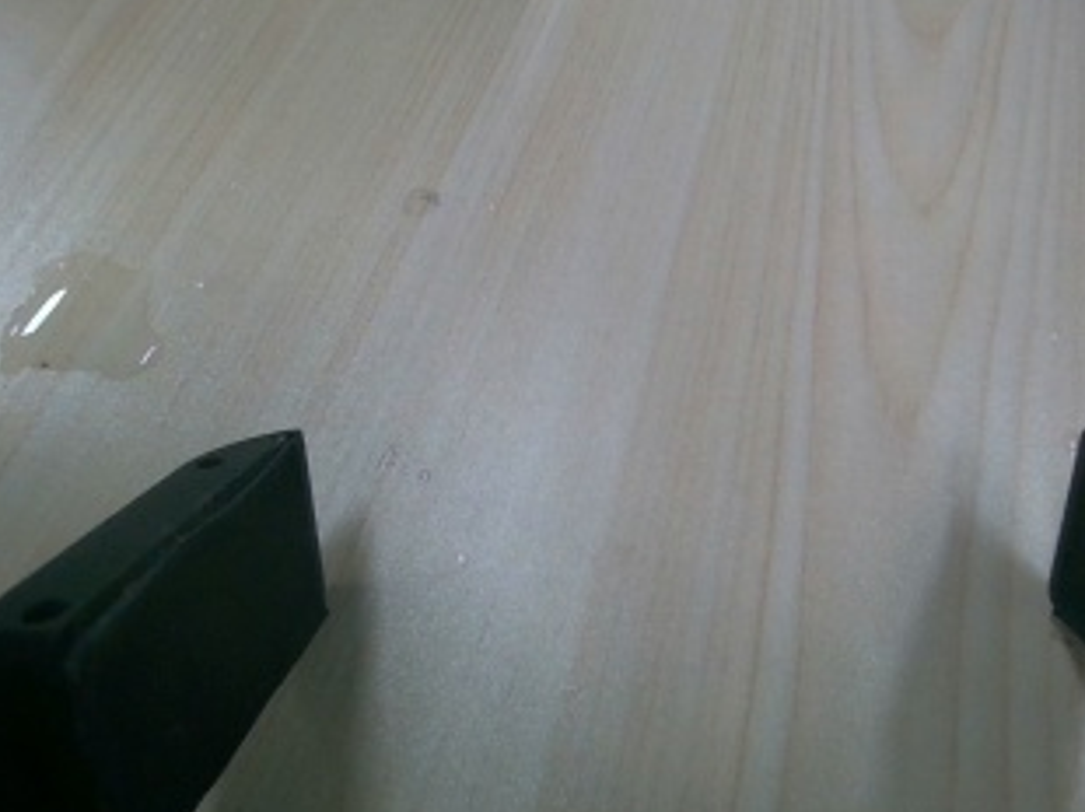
The distance from the camera to the small puddle near 82,330 is eleven centimetres.
From the image, the width of the small puddle near 82,330 is estimated at two centimetres.
